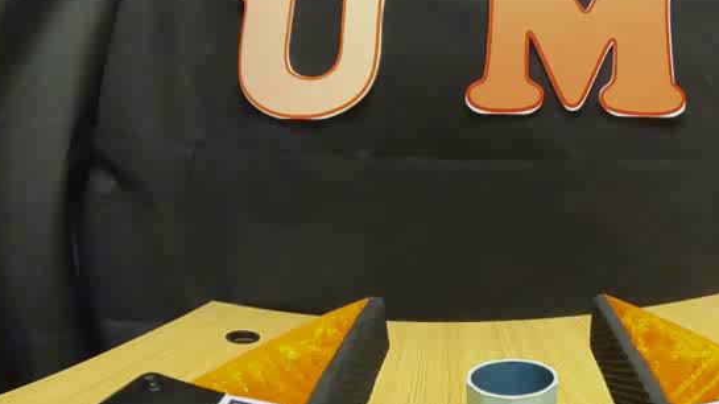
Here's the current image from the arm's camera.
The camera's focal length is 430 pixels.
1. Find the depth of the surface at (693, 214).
Roughly 0.637 m.
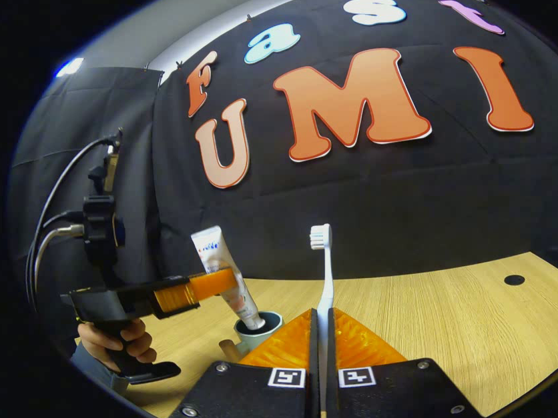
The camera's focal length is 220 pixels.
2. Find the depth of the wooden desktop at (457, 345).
Roughly 0.167 m.
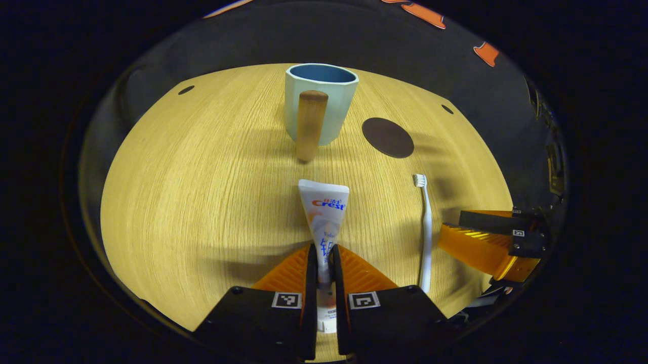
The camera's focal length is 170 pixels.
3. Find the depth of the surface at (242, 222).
Roughly 0.164 m.
